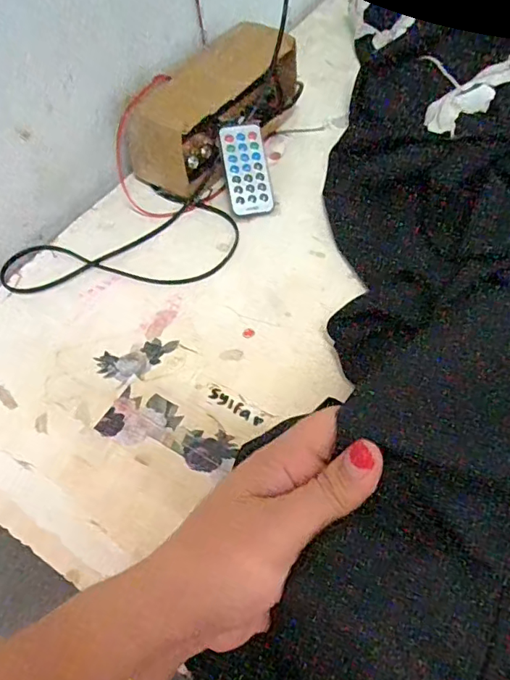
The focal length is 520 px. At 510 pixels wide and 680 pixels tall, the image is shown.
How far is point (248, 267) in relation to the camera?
17.41 inches

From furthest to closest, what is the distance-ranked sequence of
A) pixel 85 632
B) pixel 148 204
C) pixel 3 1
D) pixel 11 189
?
pixel 148 204
pixel 11 189
pixel 3 1
pixel 85 632

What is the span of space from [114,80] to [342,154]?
0.220m

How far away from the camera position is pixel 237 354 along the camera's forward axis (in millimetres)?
396

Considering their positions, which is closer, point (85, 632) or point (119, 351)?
point (85, 632)

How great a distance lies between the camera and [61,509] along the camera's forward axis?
13.32 inches

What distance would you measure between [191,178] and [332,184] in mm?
133

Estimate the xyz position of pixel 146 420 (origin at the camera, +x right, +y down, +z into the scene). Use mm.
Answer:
(-77, 57, 369)

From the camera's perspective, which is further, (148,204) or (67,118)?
(148,204)

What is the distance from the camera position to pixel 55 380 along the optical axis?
393 millimetres

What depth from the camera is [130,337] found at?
0.410 meters

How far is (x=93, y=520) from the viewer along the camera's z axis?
33.3 centimetres

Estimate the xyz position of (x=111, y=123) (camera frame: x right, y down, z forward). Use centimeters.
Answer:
(-13.4, -20.1, 48.2)

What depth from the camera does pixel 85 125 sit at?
46.2 centimetres

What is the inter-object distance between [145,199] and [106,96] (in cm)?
9.4

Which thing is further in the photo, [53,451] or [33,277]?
[33,277]

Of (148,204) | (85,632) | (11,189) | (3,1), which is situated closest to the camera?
(85,632)

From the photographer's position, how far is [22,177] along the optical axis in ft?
1.420

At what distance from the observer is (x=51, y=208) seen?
468 millimetres

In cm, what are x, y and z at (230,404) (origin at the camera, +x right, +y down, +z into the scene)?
(-1.8, 4.7, 37.3)

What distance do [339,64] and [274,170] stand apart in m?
0.198

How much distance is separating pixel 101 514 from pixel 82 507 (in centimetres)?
1.4

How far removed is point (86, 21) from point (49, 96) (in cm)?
6.8
